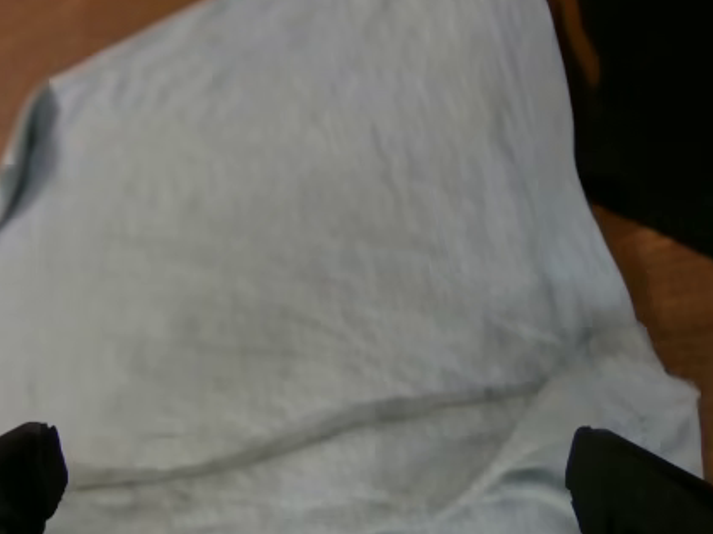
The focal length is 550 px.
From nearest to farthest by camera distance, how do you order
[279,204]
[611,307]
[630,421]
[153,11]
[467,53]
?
1. [630,421]
2. [611,307]
3. [467,53]
4. [279,204]
5. [153,11]

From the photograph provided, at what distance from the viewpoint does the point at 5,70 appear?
30.7 centimetres

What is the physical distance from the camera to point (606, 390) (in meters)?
0.161

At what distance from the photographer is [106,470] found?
248 millimetres

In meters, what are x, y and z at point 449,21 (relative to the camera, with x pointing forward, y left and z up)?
(0.215, -0.036, 0.096)

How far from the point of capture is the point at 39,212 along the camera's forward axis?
283mm

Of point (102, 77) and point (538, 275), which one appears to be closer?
point (538, 275)

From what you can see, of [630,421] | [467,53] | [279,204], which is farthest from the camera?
[279,204]

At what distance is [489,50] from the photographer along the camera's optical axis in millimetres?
208

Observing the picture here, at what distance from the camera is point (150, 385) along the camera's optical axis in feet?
0.804

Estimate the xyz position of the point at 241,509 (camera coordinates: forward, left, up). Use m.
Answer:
(0.222, 0.047, -0.098)

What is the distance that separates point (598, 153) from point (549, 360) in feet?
0.234

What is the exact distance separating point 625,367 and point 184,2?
0.250 m

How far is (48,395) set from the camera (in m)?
0.266

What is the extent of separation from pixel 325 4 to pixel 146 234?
0.133m

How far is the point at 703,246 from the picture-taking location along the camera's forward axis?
0.179 meters

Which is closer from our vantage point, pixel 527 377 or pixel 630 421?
pixel 630 421

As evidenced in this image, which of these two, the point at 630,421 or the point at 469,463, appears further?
the point at 469,463

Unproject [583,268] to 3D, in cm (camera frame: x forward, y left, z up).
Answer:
(18.9, -7.5, 0.0)

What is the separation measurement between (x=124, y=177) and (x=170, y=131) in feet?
0.111

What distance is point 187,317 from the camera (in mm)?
242

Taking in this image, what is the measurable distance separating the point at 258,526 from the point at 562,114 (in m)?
0.193

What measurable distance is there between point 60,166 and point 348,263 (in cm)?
17.6
